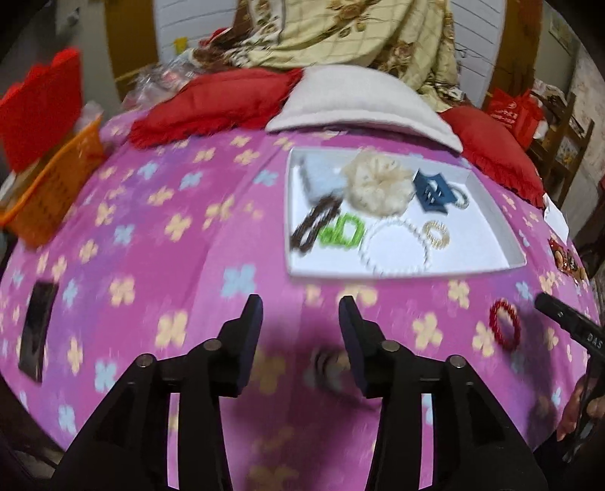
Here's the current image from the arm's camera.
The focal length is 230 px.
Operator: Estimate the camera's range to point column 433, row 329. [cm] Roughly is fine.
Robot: 20 cm
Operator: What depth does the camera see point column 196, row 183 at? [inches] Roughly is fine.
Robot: 13 in
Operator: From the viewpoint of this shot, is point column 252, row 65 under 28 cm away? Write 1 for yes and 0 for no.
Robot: 0
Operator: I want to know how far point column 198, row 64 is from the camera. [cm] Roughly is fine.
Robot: 60 cm
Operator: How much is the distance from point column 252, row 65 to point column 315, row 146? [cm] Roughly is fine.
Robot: 54 cm
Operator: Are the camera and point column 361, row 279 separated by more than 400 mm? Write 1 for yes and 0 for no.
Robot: 0
